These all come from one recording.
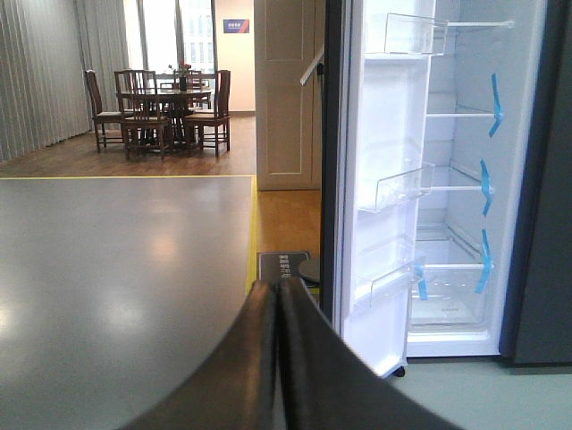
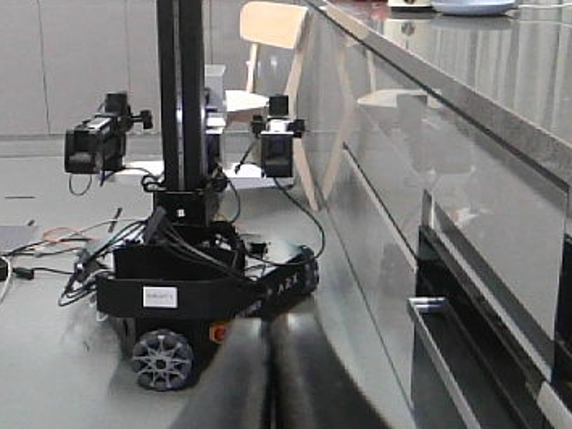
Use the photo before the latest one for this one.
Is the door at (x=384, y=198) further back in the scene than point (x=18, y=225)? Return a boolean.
False
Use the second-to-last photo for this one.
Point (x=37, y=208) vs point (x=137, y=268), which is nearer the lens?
Point (x=137, y=268)
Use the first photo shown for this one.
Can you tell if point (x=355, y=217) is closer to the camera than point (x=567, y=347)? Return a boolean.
True
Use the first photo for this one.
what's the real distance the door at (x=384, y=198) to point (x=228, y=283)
~4.2 feet
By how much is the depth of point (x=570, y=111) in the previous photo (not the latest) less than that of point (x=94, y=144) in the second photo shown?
2.5 feet
